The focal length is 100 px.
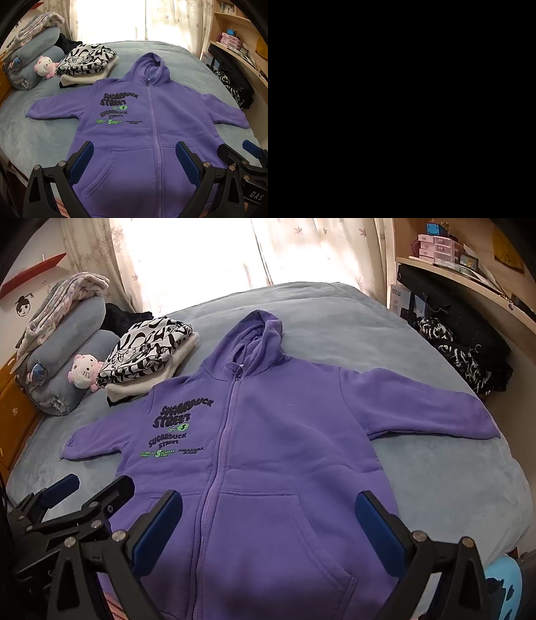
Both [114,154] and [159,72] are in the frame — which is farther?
[159,72]

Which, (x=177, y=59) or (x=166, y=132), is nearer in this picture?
(x=166, y=132)

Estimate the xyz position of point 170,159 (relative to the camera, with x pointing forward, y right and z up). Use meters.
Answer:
(0.225, 0.090, -0.110)

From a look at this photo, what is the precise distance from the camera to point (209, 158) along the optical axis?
8.49 inches

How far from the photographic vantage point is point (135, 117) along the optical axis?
33.0 cm

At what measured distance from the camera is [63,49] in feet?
2.69

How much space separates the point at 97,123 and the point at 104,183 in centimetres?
18.0

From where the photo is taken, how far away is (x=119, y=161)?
225 mm

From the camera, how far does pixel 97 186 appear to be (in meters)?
0.18

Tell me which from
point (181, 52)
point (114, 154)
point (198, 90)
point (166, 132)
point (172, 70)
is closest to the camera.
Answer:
point (114, 154)

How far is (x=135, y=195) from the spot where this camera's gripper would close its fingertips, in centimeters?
13.9

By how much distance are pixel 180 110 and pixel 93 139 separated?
304 mm

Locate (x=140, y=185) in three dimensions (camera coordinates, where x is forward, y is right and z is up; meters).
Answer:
(0.183, 0.015, -0.150)

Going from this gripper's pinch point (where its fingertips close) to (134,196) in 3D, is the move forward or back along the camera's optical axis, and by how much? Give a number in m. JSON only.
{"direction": "forward", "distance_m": 0.037}

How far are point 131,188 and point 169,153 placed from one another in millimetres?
126

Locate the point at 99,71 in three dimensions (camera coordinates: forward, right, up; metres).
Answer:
(0.458, -0.167, 0.207)

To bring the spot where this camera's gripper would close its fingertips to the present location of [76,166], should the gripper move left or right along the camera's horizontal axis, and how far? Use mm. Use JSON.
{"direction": "left", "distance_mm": 48}

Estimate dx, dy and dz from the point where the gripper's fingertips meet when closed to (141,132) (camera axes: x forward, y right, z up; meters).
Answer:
(0.160, 0.022, -0.016)

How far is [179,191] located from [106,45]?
127.4 cm

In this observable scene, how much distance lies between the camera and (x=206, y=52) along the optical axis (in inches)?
37.70

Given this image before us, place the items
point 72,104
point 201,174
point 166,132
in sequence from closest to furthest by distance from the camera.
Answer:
point 201,174, point 166,132, point 72,104

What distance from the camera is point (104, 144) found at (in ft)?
0.85

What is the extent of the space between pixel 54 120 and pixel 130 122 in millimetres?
298

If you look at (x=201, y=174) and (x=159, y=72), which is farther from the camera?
(x=159, y=72)

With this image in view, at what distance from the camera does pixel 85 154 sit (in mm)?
88

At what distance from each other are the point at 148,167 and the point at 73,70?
51.2 centimetres

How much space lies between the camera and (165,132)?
293 mm
